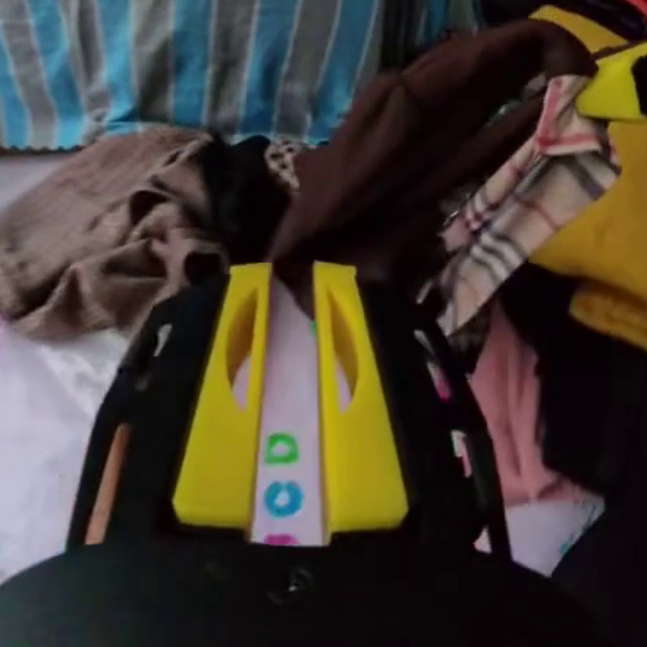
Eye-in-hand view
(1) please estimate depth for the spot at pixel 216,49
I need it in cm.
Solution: 63.9 centimetres
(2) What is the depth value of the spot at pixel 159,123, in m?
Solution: 0.755 metres
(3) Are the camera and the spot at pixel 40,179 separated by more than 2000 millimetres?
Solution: No
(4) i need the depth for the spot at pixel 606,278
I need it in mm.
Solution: 436 millimetres
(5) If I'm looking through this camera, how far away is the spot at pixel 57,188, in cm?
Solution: 66.7 centimetres
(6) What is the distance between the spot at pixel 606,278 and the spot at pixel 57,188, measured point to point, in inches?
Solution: 36.1 inches
